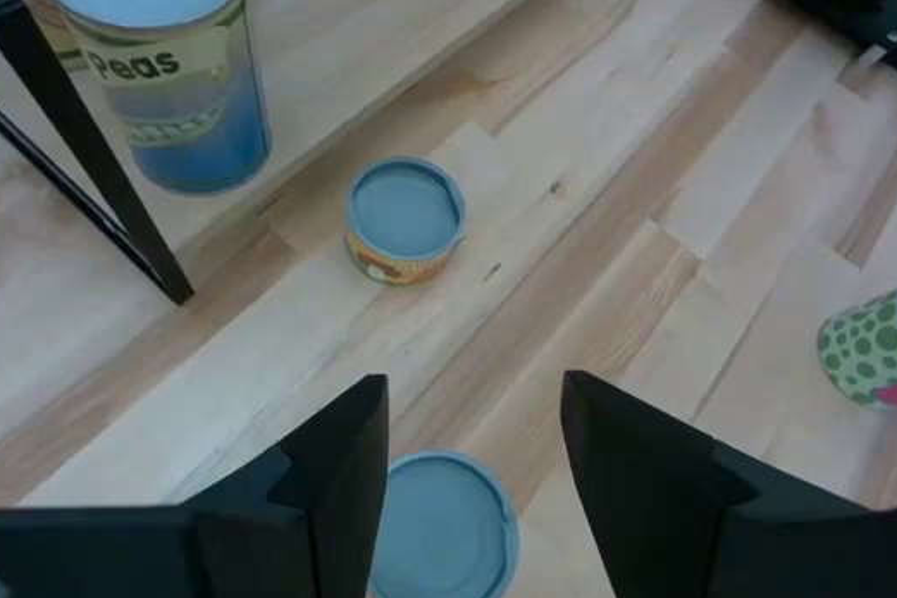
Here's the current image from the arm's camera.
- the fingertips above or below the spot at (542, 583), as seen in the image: above
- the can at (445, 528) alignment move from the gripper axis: left by 0.1in / down by 4.2in
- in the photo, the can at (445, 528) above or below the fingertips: below
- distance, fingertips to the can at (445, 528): 5.2in
